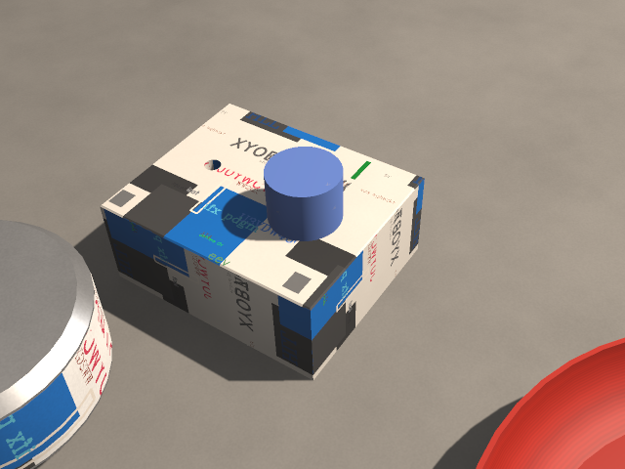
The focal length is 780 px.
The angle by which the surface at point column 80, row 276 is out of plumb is 46°.
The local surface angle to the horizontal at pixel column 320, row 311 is 90°.
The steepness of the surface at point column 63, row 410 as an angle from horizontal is 90°.
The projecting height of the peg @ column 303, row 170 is 2 cm.
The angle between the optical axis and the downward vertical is 46°.
